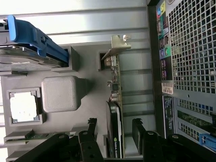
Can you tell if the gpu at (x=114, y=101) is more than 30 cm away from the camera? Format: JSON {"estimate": false}
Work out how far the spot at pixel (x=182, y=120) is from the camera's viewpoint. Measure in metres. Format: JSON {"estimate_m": 0.215}
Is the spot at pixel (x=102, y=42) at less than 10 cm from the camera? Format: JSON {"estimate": false}
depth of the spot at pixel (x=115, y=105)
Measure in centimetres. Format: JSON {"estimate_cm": 17.6}
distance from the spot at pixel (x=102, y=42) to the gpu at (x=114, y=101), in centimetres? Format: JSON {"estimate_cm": 12.6}
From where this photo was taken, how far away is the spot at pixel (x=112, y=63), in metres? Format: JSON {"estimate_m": 0.167}
